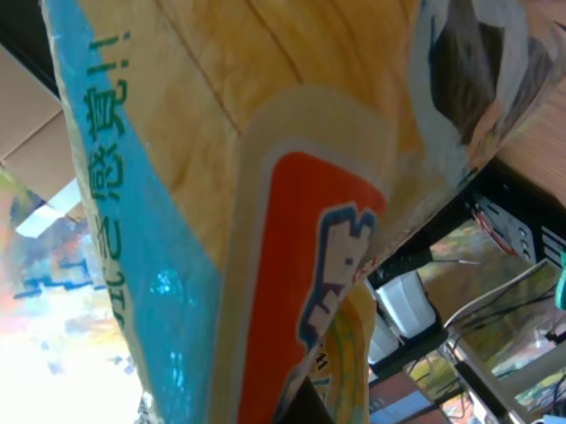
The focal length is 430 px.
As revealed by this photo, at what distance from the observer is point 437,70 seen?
0.087 metres

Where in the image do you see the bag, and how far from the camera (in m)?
(254, 181), 0.065 m

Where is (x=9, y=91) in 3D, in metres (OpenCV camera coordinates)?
(-0.497, -0.221, 0.725)

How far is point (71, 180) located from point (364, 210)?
36.07 inches

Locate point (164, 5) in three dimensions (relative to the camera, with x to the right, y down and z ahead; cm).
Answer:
(-1.8, -3.2, 6.5)

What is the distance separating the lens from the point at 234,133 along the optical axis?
65 mm

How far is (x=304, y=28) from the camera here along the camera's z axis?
0.069 metres

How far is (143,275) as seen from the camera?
0.208 feet

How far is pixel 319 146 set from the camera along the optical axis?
70 mm

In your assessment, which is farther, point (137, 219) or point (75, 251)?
point (75, 251)

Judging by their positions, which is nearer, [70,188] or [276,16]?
[276,16]

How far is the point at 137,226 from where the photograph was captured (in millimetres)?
64

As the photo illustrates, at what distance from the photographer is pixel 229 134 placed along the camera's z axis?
0.065m

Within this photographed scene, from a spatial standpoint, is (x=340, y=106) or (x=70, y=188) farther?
(x=70, y=188)

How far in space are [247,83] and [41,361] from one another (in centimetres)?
131.4

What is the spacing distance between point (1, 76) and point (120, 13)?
2.717ft

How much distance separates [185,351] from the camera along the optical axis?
61 millimetres

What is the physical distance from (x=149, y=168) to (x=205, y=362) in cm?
3.1
